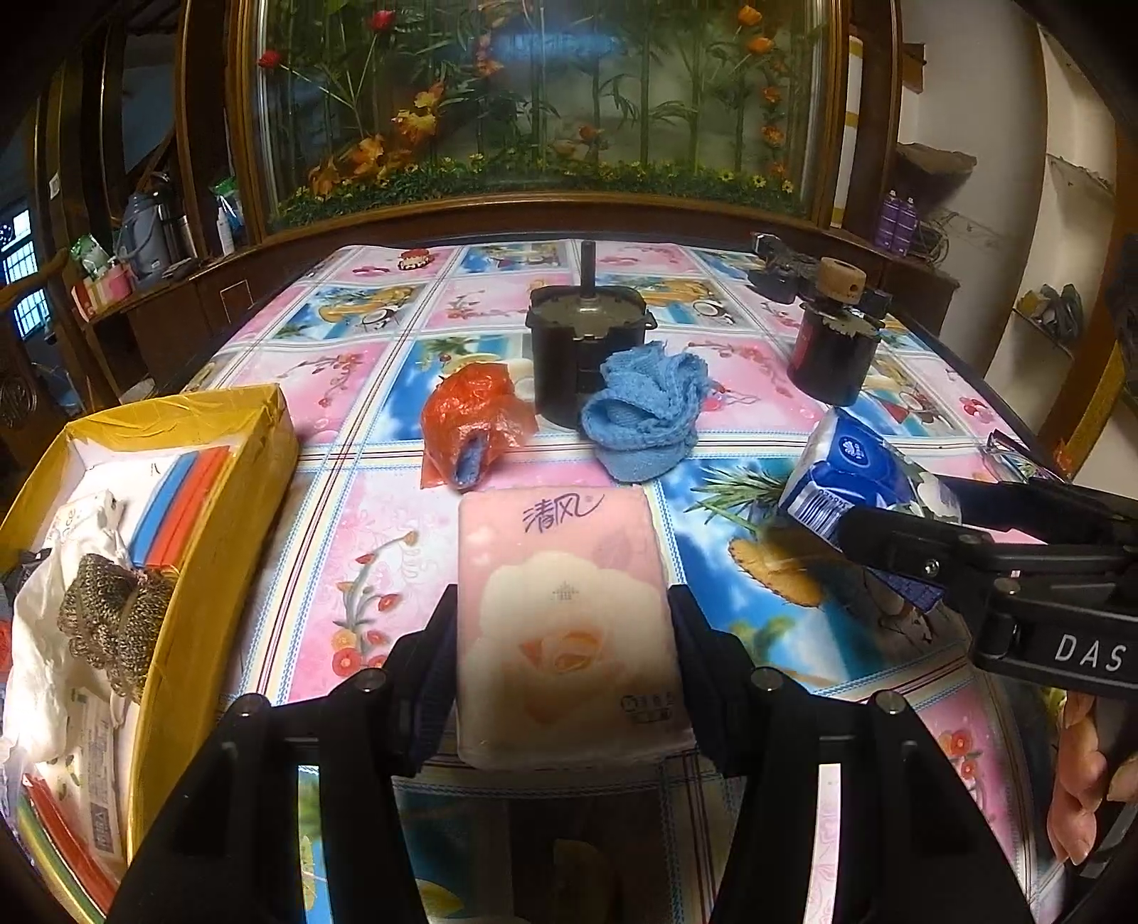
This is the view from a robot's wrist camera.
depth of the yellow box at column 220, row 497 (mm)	135
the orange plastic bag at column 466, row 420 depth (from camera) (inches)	7.3
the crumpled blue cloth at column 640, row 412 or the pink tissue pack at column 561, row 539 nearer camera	pink tissue pack
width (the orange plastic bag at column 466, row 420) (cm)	6.2
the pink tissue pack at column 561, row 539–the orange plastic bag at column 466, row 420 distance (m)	0.090
